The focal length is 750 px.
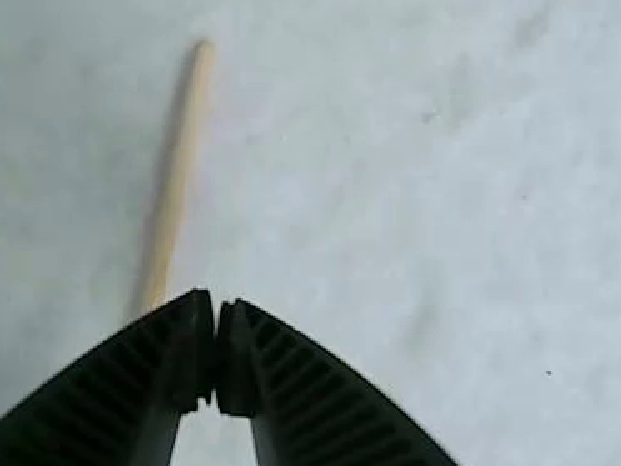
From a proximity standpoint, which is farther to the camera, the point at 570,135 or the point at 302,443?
the point at 570,135

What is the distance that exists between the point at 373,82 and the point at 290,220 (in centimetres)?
4.1

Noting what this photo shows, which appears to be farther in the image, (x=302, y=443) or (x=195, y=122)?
(x=195, y=122)

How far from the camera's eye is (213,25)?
18.6 cm

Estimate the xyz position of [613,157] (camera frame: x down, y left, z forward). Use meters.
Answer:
(-0.019, -0.075, 0.196)

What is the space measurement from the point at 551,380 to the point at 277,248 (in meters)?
0.073

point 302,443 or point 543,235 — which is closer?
point 302,443

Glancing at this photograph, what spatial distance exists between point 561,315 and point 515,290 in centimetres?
1.3

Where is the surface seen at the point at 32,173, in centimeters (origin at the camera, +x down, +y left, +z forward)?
(-1.4, 6.7, 17.8)

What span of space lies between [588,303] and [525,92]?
5.4 cm

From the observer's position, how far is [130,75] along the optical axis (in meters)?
0.183

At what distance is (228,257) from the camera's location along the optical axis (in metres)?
0.183

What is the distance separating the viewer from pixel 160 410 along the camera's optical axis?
0.352ft

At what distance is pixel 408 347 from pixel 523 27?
8.5cm

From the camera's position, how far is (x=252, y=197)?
0.605 feet

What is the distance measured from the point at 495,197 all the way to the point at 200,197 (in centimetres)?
7.3

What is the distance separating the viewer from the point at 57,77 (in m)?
0.180

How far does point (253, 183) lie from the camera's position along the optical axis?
0.606 feet

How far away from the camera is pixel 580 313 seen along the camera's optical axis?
0.632 feet

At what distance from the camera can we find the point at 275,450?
0.321ft

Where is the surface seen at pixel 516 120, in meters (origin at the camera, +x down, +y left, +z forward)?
(-0.028, -0.051, 0.194)
